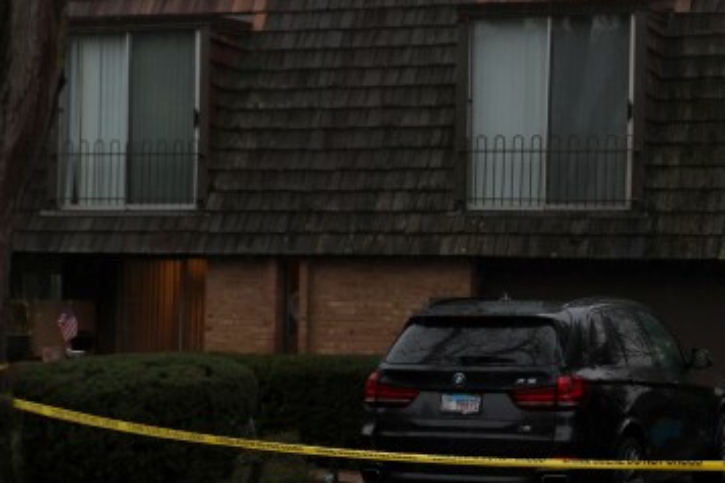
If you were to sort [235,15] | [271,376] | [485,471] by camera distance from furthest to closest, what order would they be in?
[235,15] > [271,376] > [485,471]

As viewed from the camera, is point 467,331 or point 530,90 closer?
point 467,331

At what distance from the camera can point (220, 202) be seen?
19707mm

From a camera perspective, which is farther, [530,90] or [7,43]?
[530,90]

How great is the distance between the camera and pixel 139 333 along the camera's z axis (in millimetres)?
21816

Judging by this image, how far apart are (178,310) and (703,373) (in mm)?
7304

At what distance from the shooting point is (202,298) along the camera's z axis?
2157cm

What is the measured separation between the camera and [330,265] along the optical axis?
19.2m

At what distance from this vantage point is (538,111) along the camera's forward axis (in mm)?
18636

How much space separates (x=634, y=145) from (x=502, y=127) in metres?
1.68

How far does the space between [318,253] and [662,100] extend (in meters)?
4.31

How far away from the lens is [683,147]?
1779 cm

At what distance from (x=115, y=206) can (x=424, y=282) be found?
425cm

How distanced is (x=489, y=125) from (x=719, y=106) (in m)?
2.67

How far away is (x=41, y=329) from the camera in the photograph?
2103 centimetres

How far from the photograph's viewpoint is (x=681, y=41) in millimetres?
18334

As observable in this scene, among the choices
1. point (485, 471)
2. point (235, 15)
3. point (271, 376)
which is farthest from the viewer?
point (235, 15)

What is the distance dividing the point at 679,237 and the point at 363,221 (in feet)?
12.2

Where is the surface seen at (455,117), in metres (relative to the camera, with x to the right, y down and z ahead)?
(1.07, -1.44, 18.80)

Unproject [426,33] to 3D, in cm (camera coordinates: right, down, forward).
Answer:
(77, -248, 1946)

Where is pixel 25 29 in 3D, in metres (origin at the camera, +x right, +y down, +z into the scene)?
(-2.49, -1.56, 12.23)

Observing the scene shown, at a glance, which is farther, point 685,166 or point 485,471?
point 685,166

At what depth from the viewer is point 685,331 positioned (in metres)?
18.0
